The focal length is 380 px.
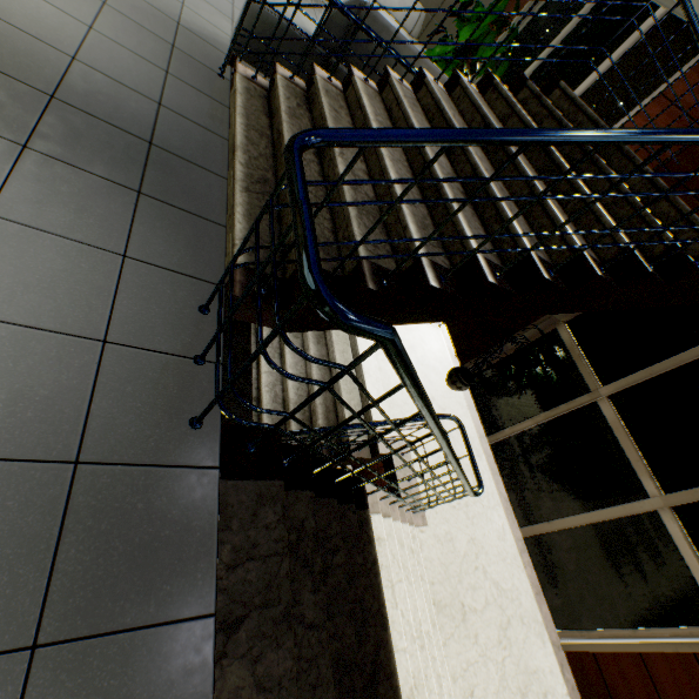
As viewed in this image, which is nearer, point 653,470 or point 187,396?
point 187,396

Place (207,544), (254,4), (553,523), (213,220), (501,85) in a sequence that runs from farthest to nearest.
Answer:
(553,523) → (501,85) → (254,4) → (213,220) → (207,544)

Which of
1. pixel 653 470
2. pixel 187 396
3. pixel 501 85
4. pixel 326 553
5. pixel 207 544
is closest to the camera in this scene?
pixel 207 544

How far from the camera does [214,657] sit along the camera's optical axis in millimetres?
1229

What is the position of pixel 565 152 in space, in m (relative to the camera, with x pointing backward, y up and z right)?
(-3.16, 1.65, 1.80)

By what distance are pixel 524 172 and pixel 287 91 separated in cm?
204

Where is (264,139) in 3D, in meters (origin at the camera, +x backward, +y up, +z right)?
(-2.85, 1.61, -0.65)

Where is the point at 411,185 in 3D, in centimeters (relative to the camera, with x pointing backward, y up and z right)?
(-159, 70, 26)

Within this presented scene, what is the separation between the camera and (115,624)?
3.69ft

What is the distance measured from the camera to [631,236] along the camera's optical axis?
8.67 ft

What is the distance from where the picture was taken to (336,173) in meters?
2.51

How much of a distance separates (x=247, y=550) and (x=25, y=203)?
177cm

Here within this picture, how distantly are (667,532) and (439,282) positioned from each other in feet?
14.8

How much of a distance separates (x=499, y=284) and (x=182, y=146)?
2238 millimetres

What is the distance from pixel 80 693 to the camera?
101cm

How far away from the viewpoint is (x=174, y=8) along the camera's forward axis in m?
3.46

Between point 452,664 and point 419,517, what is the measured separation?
1329 mm

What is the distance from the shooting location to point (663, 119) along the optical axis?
16.7ft

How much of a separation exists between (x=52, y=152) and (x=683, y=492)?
6262mm

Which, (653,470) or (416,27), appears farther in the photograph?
(416,27)

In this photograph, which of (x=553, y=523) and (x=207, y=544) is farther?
(x=553, y=523)

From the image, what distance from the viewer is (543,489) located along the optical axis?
17.9ft

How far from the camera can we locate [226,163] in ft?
8.81
